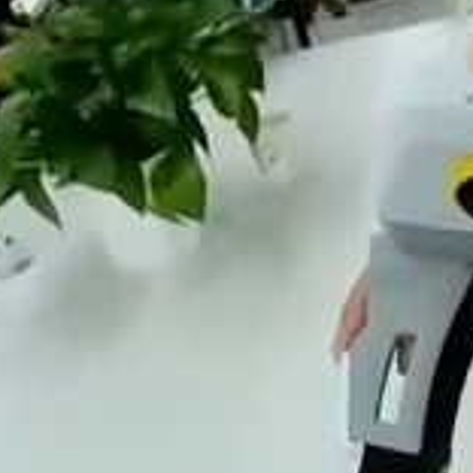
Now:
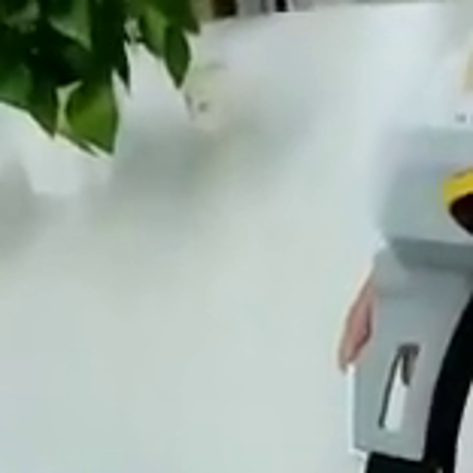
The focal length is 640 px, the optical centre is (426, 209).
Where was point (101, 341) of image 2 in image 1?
[247, 413]
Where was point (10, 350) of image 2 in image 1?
[150, 436]
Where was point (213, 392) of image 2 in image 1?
hidden
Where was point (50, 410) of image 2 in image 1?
out of view
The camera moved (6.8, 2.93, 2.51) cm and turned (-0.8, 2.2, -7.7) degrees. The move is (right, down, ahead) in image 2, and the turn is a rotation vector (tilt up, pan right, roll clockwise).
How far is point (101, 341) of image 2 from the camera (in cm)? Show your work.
Same point in image 1: (247, 413)
Lens distortion: too large to triangulate
Depth ≈ 41.5 cm
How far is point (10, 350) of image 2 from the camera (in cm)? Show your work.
Same point in image 1: (150, 436)
Lens distortion: too large to triangulate
Depth ≈ 40.2 cm
